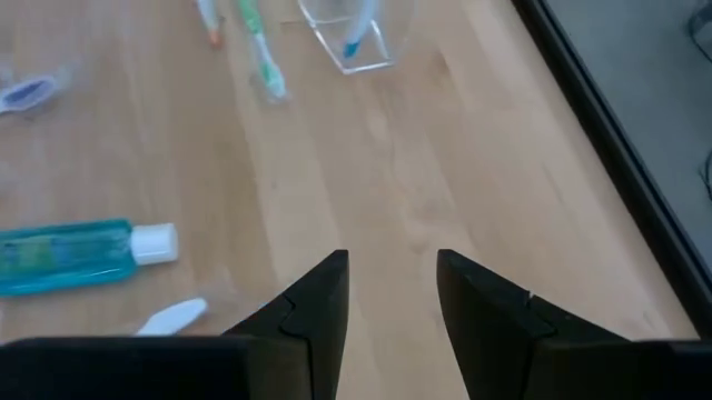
Q: How much distance separates the camera from the surface at (117, 206) in mm? Number only.
A: 222
Q: Distance of the surface at (326, 230) from camera < 440 mm?
A: Yep.
Q: Estimate the camera's range to the surface at (494, 131). In mm, please. Number only.
A: 308
Q: Depth estimate for the surface at (424, 185), please. In mm, please. Number only.
A: 274
Q: Which has the larger distance to the camera, the surface at (450, 149) or the surface at (196, 176)?
A: surface at (450, 149)
Q: Roughly how far is the surface at (450, 149) from the surface at (117, 206) in the actual scene in mm? Number only.
A: 239
